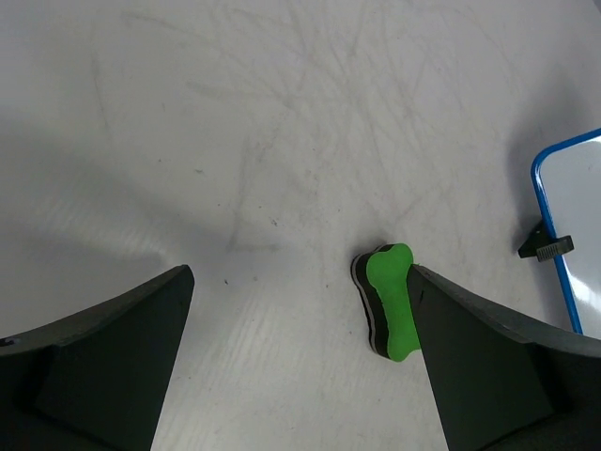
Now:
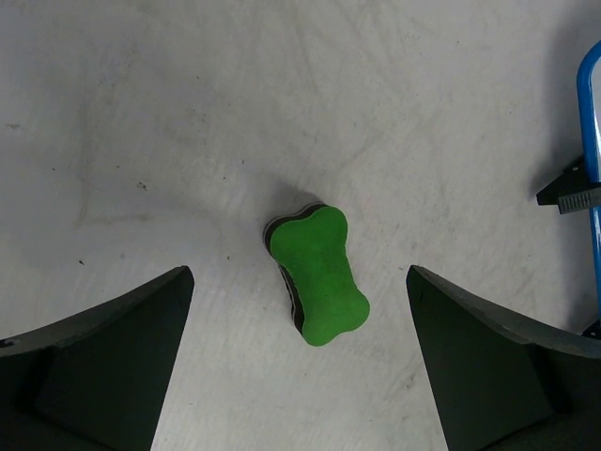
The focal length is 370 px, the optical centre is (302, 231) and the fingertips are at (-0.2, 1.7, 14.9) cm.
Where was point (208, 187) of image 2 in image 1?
[316, 227]
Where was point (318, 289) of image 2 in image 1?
[398, 309]
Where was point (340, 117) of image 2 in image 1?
[396, 185]
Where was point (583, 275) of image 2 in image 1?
[558, 319]
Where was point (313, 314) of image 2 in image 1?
[394, 331]
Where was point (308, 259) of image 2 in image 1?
[391, 283]
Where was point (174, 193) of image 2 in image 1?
[294, 230]
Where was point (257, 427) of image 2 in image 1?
out of view
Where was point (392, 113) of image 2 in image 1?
[425, 184]
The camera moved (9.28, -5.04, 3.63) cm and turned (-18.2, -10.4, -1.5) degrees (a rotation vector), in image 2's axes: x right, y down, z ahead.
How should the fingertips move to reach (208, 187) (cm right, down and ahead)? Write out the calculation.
Same point in image 1: (316, 227)
Lens distortion: small
Corrected for the turn = (316, 227) rotated by (18.2, 10.4, 1.5) degrees = (390, 104)
Shift in x = 390 - 208 = 182 px
Pixels from centre = 390 - 302 = 88 px
Depth = (focal length * move right - pixels from centre * move ahead) / shift = (370 * 9.28 - 88 * 3.63) / 182 = (3433.6 - 319.44) / 182 = 3114.16 / 182 = 17.1 cm
Right of the camera = (x - centre x) * depth / focal length = (208 - 302) * 17.1 / 370 = -4.3 cm
Down from the camera = (y - centre y) * depth / focal length = (187 - 231) * 17.1 / 370 = -2.0 cm
Offset = (right, down, depth) - fingertips = (-4.3, -2.0, 17.1) - (-0.2, 1.7, 14.9) = (-4.1, -3.7, 2.2) cm
Between the fingers? no
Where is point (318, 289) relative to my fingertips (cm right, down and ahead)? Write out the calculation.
Same point in image 1: (398, 309)
Lens distortion: small
Corrected for the turn = (398, 309) rotated by (18.2, 10.4, 1.5) degrees = (471, 195)
Shift in x = 471 - 318 = 153 px
Pixels from centre = 471 - 302 = 169 px
Depth = (focal length * move right - pixels from centre * move ahead) / shift = (370 * 9.28 - 169 * 3.63) / 153 = (3433.6 - 613.47) / 153 = 2820.13 / 153 = 18.4 cm
Right of the camera = (x - centre x) * depth / focal length = (318 - 302) * 18.4 / 370 = 0.8 cm
Down from the camera = (y - centre y) * depth / focal length = (289 - 231) * 18.4 / 370 = 2.9 cm
Offset = (right, down, depth) - fingertips = (0.8, 2.9, 18.4) - (-0.2, 1.7, 14.9) = (1.0, 1.2, 3.5) cm
Between the fingers? no
